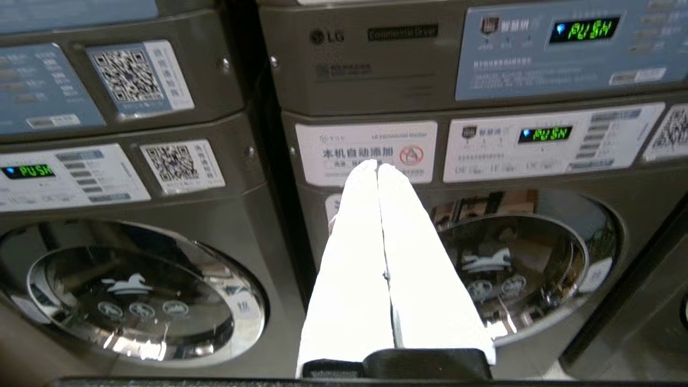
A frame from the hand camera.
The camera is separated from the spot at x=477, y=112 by 465 mm.
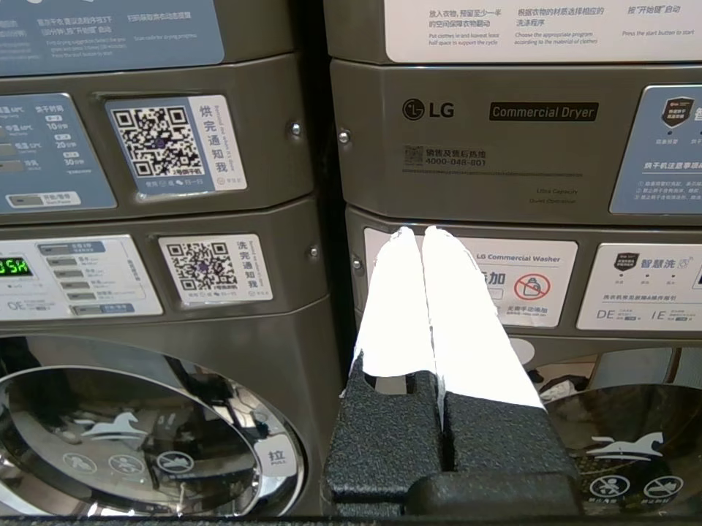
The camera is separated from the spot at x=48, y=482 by 810 mm.
